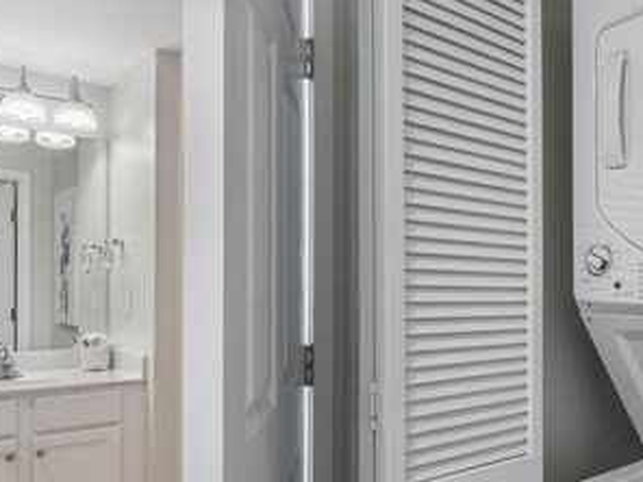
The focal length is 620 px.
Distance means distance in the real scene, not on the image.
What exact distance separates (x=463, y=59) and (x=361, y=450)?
0.81 meters

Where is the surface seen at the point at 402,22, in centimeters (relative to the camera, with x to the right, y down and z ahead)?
(16, -41, 119)

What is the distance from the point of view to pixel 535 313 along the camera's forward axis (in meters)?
1.34

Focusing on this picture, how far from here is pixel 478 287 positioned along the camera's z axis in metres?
1.26

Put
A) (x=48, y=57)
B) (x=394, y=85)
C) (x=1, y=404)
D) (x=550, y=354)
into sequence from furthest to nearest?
1. (x=48, y=57)
2. (x=1, y=404)
3. (x=550, y=354)
4. (x=394, y=85)

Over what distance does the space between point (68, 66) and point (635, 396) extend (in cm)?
343

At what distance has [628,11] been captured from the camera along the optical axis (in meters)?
1.23

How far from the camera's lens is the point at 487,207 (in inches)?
51.1

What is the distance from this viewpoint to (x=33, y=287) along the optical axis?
12.2 ft

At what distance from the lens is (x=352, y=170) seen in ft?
5.36

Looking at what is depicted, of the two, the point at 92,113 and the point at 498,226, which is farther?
the point at 92,113

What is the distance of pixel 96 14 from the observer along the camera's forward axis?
3064mm

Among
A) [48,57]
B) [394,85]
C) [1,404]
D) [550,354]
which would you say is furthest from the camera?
[48,57]

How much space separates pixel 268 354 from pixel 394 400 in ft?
0.80

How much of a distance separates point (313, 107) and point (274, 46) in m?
0.43

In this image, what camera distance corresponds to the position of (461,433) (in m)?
1.21

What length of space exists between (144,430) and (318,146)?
2.35 m

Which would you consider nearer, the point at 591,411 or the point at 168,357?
the point at 591,411

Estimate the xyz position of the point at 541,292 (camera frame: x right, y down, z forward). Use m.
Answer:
(0.51, 0.12, 1.36)

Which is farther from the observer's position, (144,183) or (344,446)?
(144,183)

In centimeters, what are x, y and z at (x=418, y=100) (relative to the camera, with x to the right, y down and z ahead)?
(19, -27, 121)

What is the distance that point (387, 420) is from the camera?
1118 mm

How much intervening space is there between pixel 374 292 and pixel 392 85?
15.0 inches
